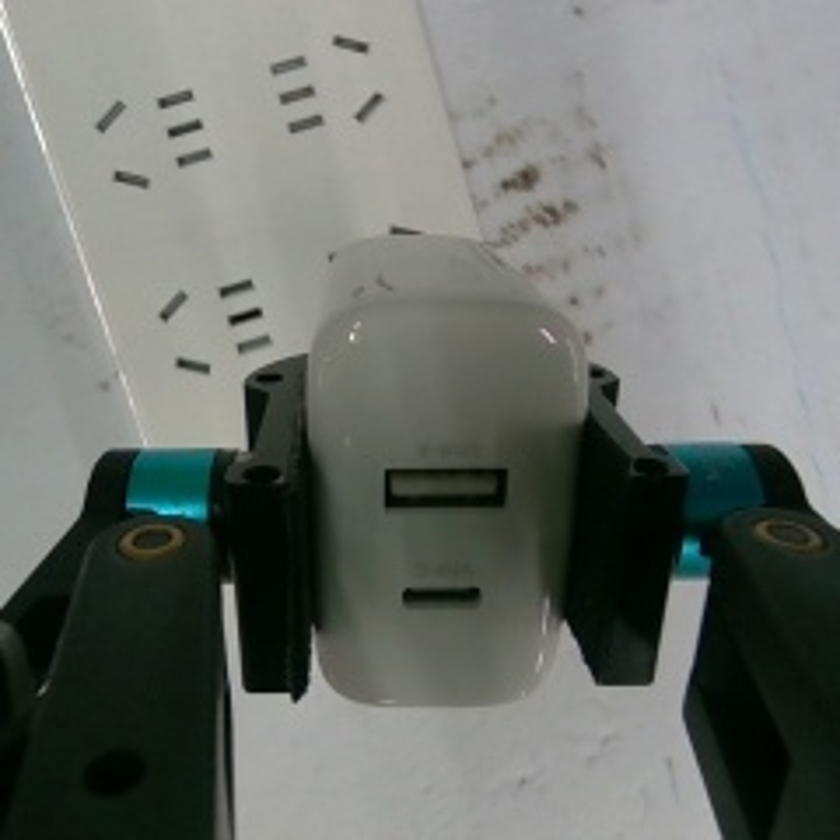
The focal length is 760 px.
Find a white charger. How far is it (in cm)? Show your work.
Pixel: (442, 509)
Edge pixels: (313, 470), (575, 470)
Size in the image = 575 - 313 = 262 px
Actual size ~ 3.2 cm
Distance from the camera = focal length * actual size / size in the image = 760 * 3.2 / 262 = 9.3 cm
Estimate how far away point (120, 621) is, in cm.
6.3
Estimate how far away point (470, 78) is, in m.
0.193
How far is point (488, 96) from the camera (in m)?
0.194
